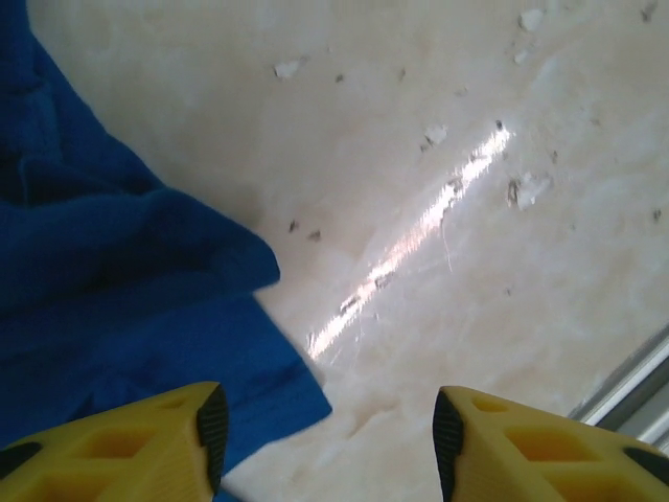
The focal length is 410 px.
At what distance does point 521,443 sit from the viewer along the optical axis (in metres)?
0.072

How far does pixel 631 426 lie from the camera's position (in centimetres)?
19.5

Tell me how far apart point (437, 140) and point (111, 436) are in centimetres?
12.6

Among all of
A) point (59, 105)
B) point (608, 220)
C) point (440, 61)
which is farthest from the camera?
point (608, 220)

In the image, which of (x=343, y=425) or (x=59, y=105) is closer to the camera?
(x=59, y=105)

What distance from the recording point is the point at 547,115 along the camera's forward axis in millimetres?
146

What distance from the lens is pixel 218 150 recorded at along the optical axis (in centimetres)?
13.2

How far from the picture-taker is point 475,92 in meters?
0.139

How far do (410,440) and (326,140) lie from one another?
0.136 meters

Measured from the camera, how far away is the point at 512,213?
0.511 feet

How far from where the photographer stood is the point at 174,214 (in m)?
0.122

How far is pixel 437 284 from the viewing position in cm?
16.0

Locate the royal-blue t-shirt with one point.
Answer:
(105, 282)

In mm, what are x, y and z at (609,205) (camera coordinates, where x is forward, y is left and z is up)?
(161, -112, 19)

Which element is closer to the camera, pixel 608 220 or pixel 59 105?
pixel 59 105

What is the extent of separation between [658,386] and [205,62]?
236 mm

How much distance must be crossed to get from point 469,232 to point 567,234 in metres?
0.042

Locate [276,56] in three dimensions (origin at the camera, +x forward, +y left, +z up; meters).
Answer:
(0.126, 0.016, 0.061)
